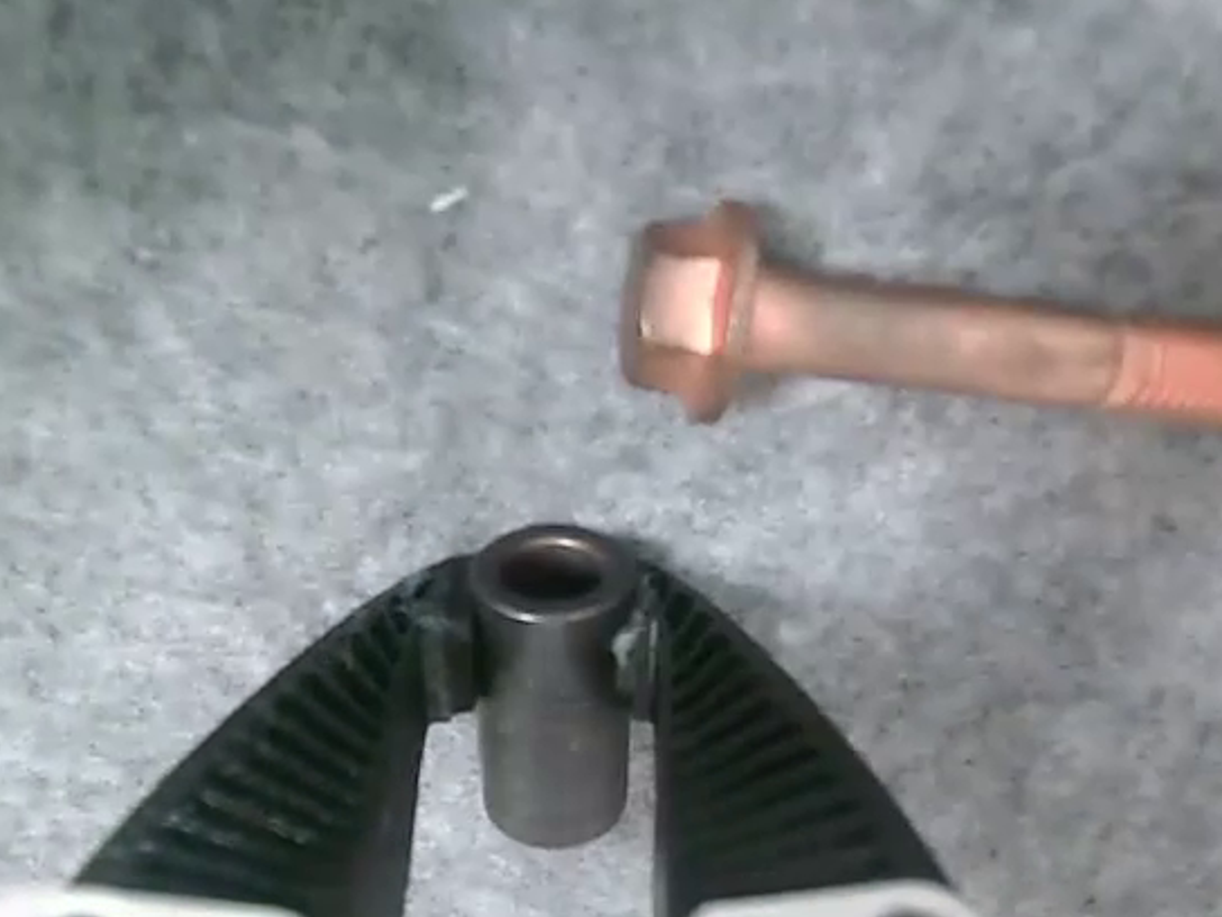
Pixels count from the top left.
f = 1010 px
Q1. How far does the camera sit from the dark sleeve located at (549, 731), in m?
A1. 0.113 metres

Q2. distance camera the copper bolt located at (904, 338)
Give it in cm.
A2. 9.5 centimetres

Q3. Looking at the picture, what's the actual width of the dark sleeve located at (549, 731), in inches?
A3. 0.7 inches

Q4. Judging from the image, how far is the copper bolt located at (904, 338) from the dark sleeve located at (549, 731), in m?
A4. 0.057 metres

